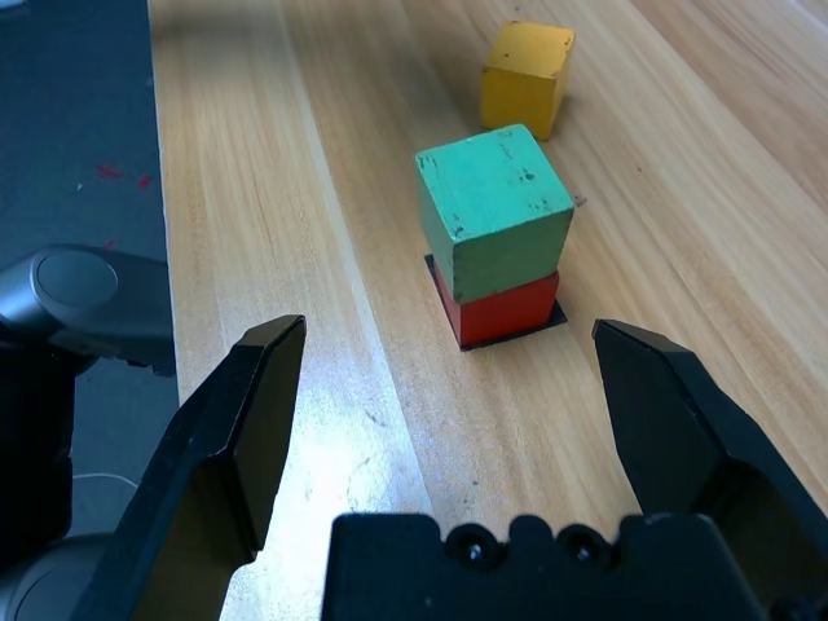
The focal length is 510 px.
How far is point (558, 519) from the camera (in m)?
0.183
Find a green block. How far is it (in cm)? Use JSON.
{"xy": [496, 206], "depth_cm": 15.8}
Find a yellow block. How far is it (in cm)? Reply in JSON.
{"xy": [527, 61], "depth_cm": 24.9}
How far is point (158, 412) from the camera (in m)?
1.093
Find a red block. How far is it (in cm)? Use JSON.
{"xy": [493, 317], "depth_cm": 20.1}
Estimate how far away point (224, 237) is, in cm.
26.0
